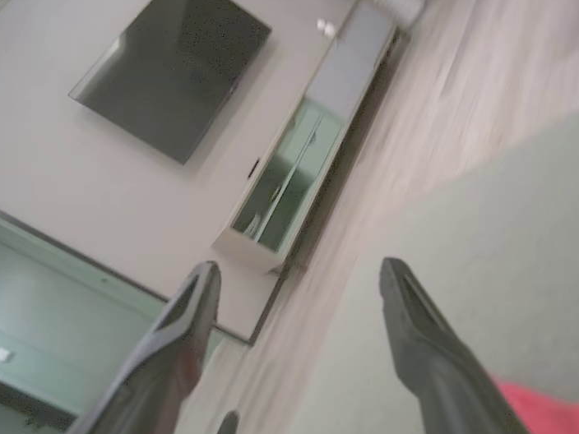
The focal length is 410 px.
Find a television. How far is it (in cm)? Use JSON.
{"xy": [160, 81], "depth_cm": 247.1}
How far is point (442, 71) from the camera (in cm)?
198.8
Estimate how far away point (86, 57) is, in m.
2.403
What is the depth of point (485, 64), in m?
1.572
